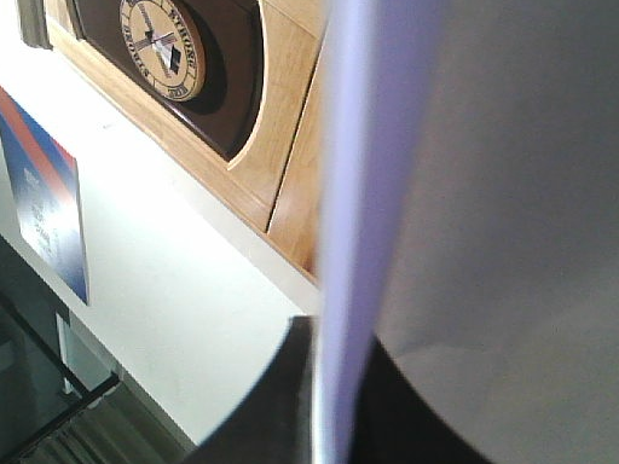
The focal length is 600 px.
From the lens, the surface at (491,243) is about 364 millimetres away.
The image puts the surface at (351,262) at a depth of 77 millimetres.
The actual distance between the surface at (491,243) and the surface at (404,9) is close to 224 millimetres.
